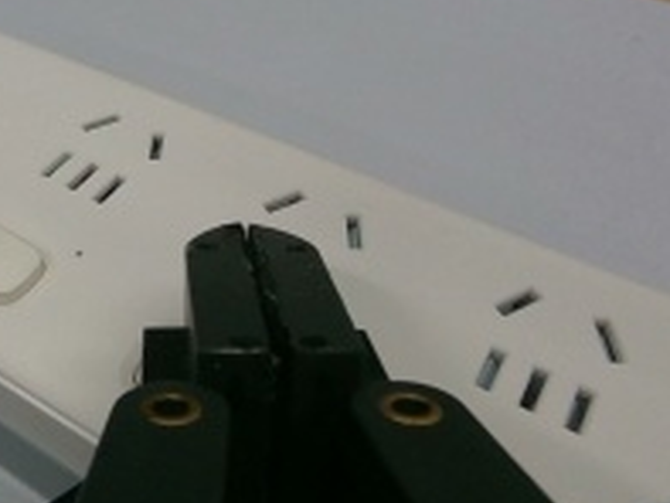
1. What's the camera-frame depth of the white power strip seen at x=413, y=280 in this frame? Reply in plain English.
Depth: 124 millimeters.
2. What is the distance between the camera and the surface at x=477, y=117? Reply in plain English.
201 millimeters or so.
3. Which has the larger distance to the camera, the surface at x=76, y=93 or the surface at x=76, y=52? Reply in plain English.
The surface at x=76, y=52 is further away.
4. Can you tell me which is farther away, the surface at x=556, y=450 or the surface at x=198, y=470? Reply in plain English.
Looks like the surface at x=556, y=450.
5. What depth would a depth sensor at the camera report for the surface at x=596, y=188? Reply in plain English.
It's roughly 188 millimeters from the lens.
